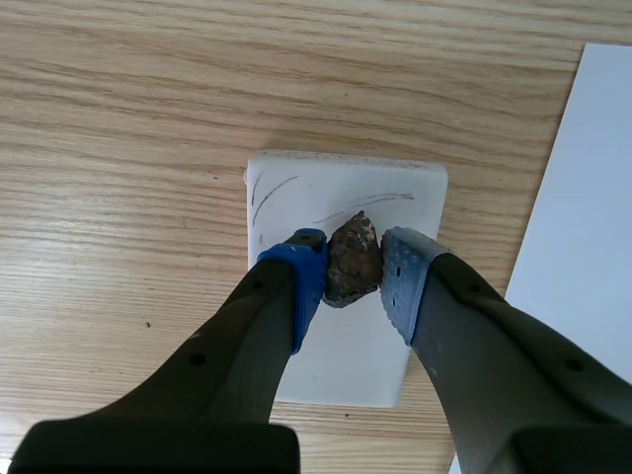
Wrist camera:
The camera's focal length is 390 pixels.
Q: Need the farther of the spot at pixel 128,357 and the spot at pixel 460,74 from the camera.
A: the spot at pixel 128,357
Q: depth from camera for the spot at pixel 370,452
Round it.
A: 7 inches
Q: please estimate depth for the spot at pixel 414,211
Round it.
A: 5 inches
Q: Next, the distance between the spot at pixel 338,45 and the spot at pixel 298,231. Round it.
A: 2 inches
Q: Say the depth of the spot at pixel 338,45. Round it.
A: 4 inches
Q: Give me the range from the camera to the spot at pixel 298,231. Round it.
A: 5 inches
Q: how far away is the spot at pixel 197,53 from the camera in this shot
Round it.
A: 4 inches
